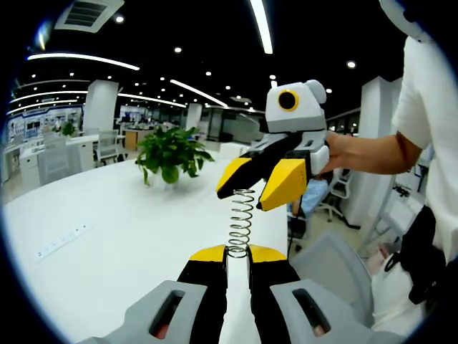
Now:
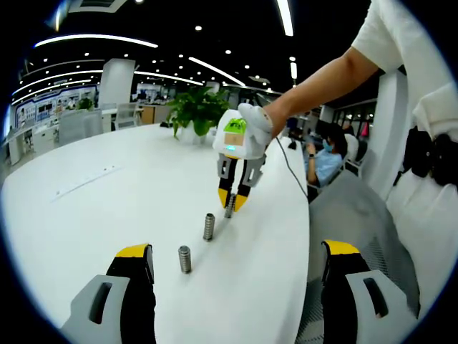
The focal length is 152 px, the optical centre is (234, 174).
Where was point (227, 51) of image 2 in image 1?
[208, 73]
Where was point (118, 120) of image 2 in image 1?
[100, 148]
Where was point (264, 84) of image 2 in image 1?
[246, 103]
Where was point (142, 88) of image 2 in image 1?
[127, 111]
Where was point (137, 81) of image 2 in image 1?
[120, 104]
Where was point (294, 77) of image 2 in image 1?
hidden
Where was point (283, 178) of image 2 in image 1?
[260, 230]
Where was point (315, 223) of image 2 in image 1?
hidden
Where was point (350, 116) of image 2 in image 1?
[333, 128]
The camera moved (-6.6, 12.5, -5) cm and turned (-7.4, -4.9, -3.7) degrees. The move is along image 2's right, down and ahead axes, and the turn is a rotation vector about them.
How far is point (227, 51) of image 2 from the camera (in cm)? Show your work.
Same point in image 1: (208, 73)
Lens distortion: too large to triangulate
Estimated depth ≈ 349.2 cm
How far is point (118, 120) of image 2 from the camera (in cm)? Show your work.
Same point in image 1: (100, 148)
Lens distortion: too large to triangulate
Estimated depth ≈ 209.4 cm
